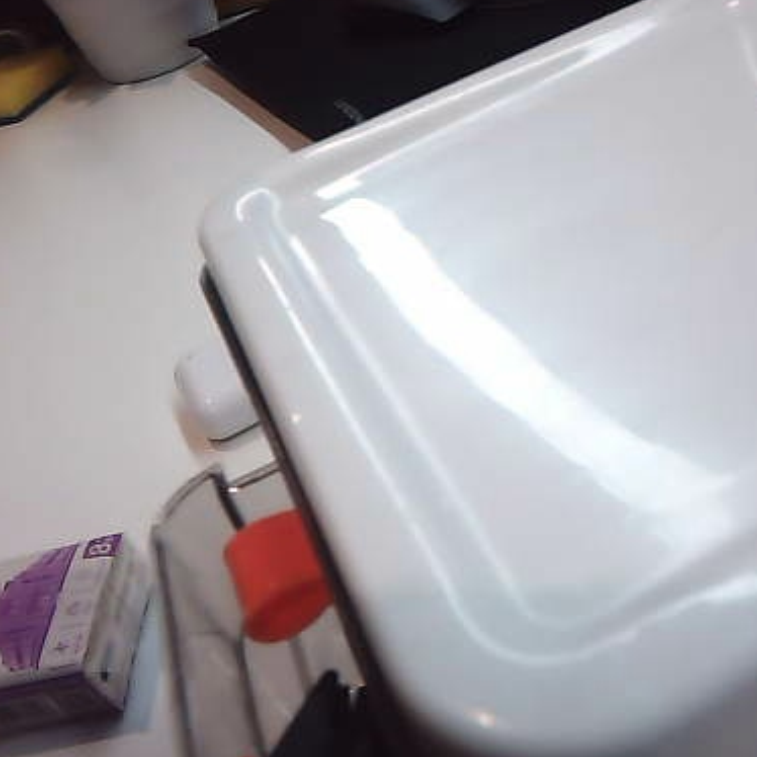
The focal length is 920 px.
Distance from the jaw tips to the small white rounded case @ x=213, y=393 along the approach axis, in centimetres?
Roughly 23.9 cm ahead of the tips.

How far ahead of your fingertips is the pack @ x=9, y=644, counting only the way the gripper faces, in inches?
The pack @ x=9, y=644 is 4.8 in ahead.

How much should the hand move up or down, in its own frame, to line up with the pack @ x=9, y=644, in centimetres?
The TCP, moving up or down in the gripper's own frame to center on the pack @ x=9, y=644, needs to go 13.3 cm down.

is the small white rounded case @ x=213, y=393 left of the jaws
yes

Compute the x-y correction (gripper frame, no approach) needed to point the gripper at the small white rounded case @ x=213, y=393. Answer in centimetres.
Move 8.7 cm to the left and 12.3 cm down.

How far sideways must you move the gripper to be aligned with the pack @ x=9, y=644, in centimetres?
Approximately 12.1 cm to the left.

